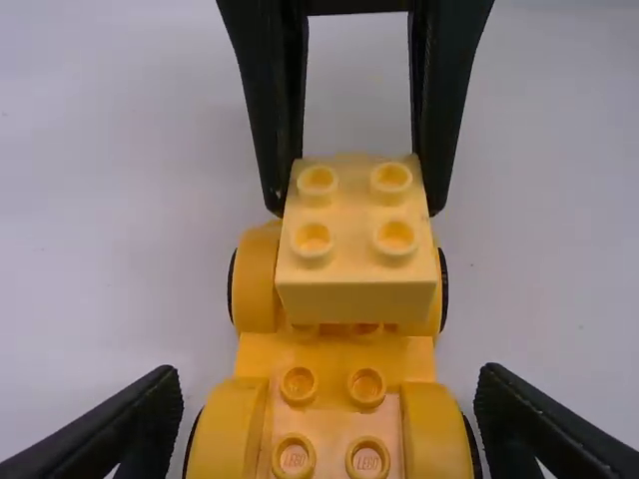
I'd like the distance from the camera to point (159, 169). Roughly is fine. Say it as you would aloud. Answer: one hundred eighty millimetres
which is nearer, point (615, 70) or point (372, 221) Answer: point (372, 221)
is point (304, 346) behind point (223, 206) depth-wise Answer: nope
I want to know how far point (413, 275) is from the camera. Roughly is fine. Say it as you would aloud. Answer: seventy-seven millimetres
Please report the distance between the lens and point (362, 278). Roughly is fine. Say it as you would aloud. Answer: seventy-eight millimetres
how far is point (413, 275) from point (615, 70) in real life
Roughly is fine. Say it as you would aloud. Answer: two hundred twenty-seven millimetres
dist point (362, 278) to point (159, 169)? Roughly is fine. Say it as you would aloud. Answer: one hundred thirty-nine millimetres
